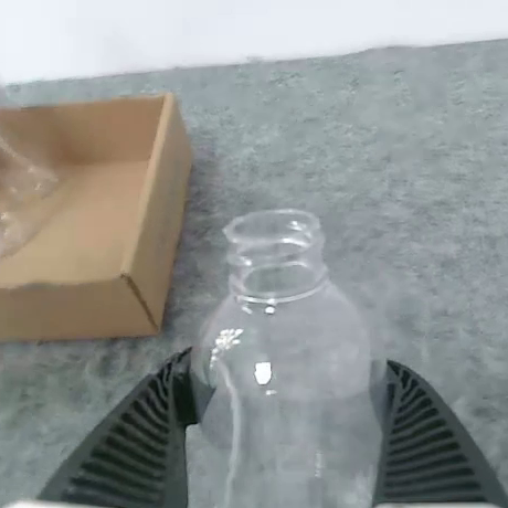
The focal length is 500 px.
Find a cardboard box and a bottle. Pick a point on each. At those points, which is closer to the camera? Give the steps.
Cardboard box: at (95, 297), depth ~ 23.9 cm
Bottle: at (289, 385), depth ~ 10.9 cm
Compare the depths: 10.9 < 23.9
Closer: bottle
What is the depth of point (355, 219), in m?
0.322
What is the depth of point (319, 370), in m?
0.110
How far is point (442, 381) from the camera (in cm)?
24.3
